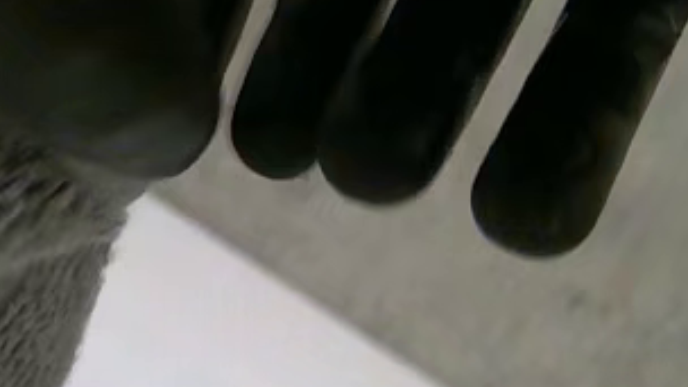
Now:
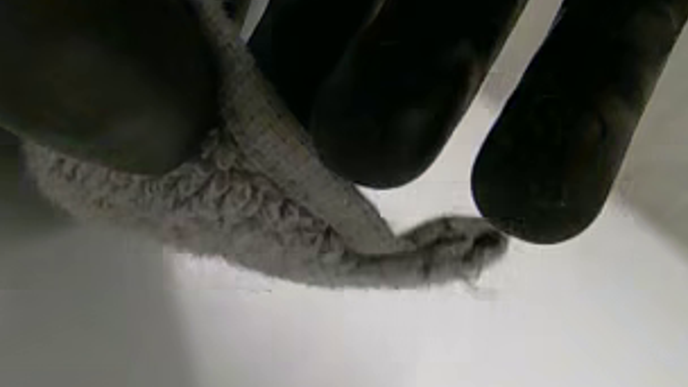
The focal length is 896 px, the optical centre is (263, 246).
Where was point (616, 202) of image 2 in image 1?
out of view
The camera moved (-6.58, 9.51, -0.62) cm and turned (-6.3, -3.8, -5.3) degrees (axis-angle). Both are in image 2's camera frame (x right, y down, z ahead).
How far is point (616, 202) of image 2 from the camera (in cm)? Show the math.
Same point in image 1: out of view, so can't triangulate
Depth by eye: about 62.7 cm
